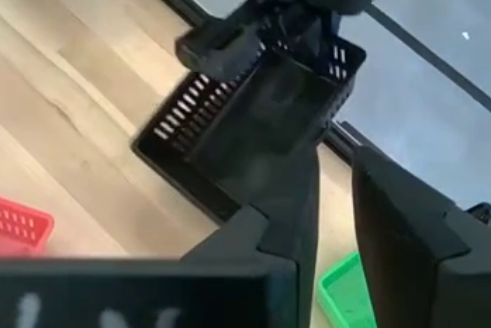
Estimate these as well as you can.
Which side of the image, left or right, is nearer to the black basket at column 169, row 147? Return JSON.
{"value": "left"}

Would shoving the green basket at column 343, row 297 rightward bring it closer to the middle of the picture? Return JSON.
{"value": "no"}

